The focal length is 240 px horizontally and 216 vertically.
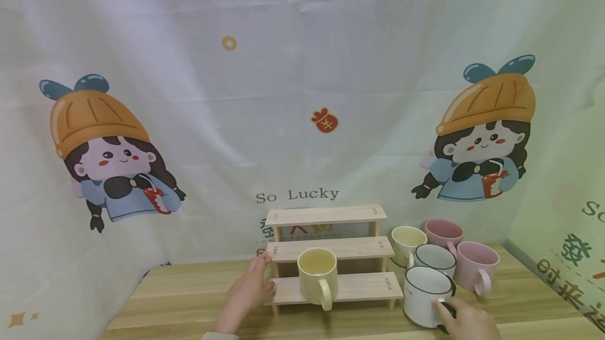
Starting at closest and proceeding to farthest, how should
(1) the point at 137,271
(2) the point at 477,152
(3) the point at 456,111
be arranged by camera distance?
(3) the point at 456,111 → (2) the point at 477,152 → (1) the point at 137,271

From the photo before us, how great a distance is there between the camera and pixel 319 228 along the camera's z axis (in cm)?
68.7

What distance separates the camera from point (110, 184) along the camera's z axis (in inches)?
22.74

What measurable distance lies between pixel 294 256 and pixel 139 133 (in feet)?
1.500

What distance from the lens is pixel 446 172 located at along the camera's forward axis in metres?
0.588

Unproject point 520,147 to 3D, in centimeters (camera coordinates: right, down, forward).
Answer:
(48.8, -5.7, 56.6)

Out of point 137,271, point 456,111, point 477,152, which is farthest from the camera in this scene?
point 137,271

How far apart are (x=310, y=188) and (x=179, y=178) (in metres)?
0.313

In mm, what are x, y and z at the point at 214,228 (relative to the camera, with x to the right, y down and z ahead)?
(-257, 179, 660)

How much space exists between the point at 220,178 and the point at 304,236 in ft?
0.956

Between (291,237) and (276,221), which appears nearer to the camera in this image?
(276,221)

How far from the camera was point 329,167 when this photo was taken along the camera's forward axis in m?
0.596

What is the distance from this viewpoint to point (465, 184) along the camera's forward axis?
61.0 centimetres

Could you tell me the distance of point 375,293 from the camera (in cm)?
51.6

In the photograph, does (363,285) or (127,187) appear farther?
(127,187)

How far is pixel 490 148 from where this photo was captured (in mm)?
563

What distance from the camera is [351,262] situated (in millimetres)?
718

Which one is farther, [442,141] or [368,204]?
[368,204]

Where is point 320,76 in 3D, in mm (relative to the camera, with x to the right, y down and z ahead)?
(22, -210, 497)

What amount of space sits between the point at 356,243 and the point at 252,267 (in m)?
0.251

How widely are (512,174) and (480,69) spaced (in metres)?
0.309

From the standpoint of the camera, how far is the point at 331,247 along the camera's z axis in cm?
58.6

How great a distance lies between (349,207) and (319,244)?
129 mm
